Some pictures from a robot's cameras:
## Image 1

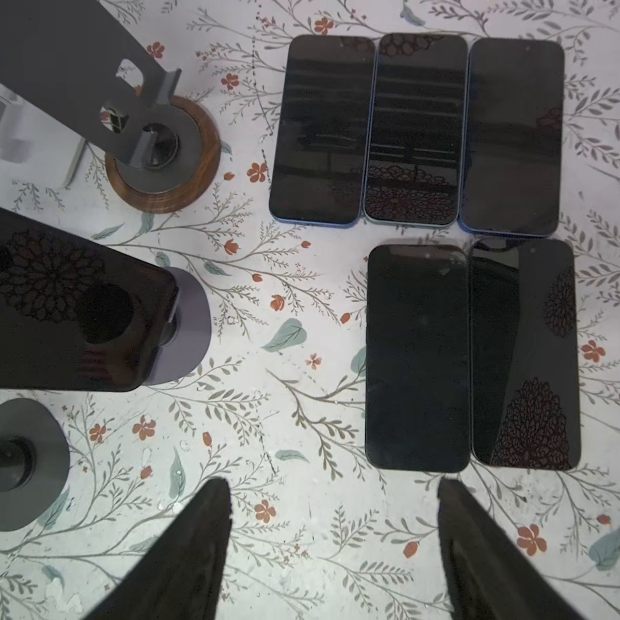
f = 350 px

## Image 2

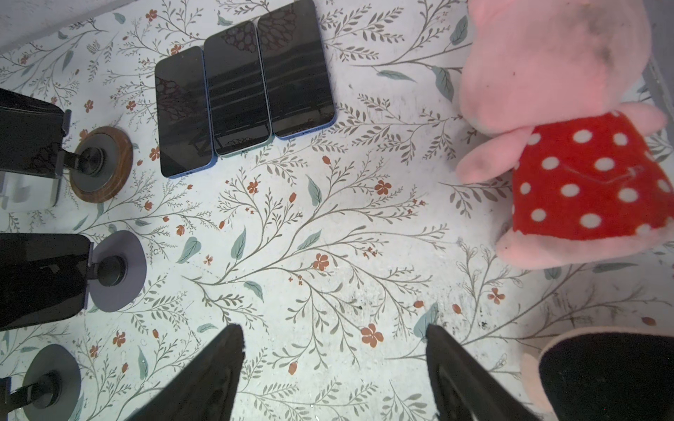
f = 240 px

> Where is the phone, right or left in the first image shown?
right
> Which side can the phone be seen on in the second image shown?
left
